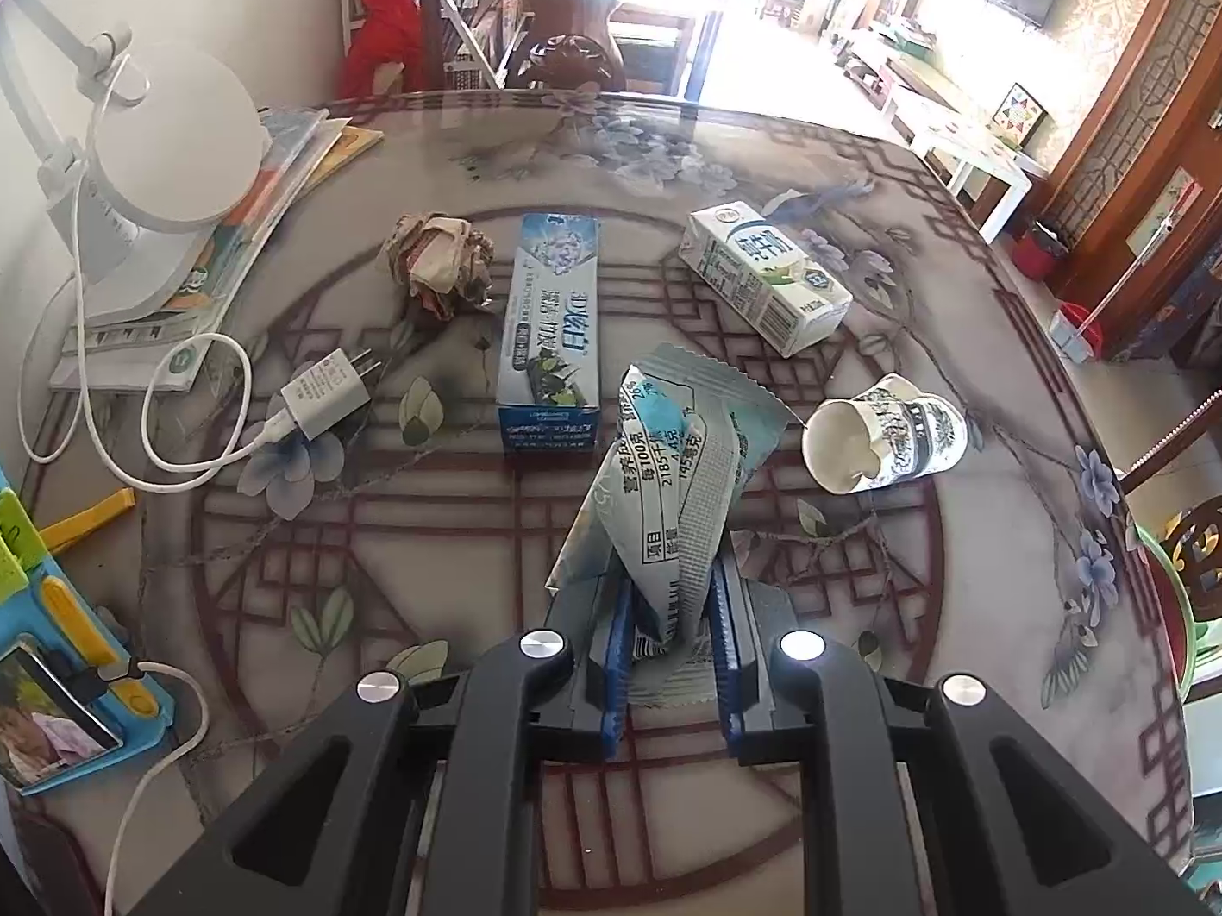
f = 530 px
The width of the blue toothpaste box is 0.046 metres.
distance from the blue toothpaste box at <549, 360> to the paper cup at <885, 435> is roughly 0.169 metres
